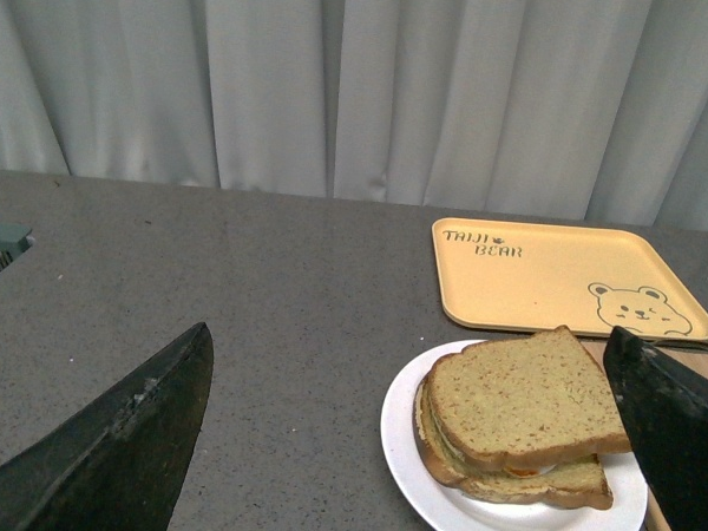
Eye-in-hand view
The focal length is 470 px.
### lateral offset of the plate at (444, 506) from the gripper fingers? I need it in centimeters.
right: 4.8 centimeters

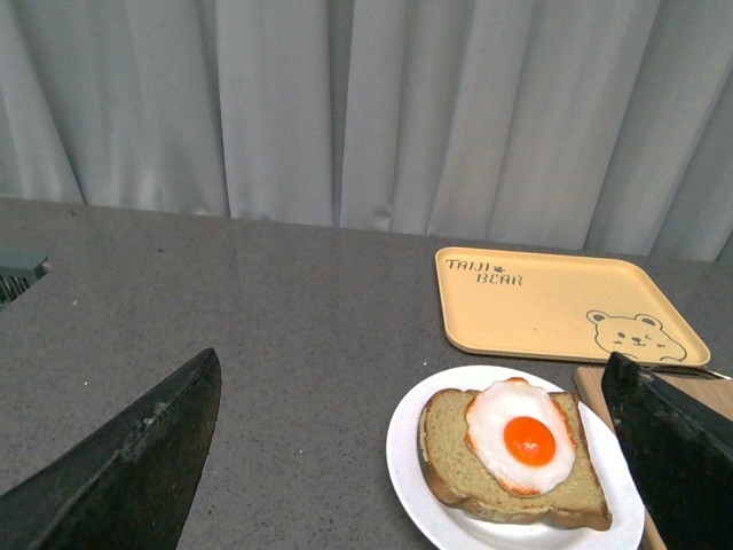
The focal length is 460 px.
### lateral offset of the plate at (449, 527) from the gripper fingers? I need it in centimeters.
right: 5.0 centimeters

